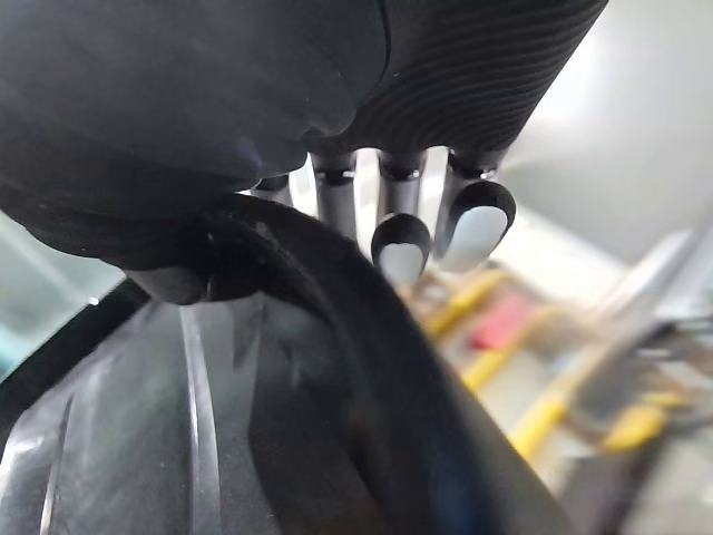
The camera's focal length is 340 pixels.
Query: How far off is the point at (401, 303) from the point at (427, 137) in millimetres? Answer in a sentence.
Result: A string stretched from the point at (427, 137) to the point at (401, 303) would measure 43 millimeters.
Query: How far away does the point at (370, 339) sit from the point where this was shot in millimetres? Answer in a sentence.
Result: The distance from the camera to the point at (370, 339) is 74 millimeters.
Query: 200 millimeters — is the point at (183, 242) closer than that to the camera? Reply YES or NO.
Result: YES.
Query: Not the pixel distance, the real one: how far is the point at (183, 242) from the point at (544, 80) in millimetres? Answer in a sentence.
Result: Measured in 3D, the distance from the point at (183, 242) to the point at (544, 80) is 92 millimeters.
Query: Figure out whether the point at (304, 61) or the point at (427, 137) is nearer the camera. Answer in a sentence.
Result: Between the point at (427, 137) and the point at (304, 61), the one that comes first in depth is the point at (304, 61).
Query: Tell me the distance from the viewpoint to the point at (401, 303). (Unit: millimetres) Answer in a sentence.
Result: The point at (401, 303) lies at roughly 83 millimeters from the camera.
Query: Estimate the camera's range to the point at (544, 80). (Unit: millimetres) Answer in a sentence.
Result: Looking through the camera, the point at (544, 80) is about 76 millimeters away.
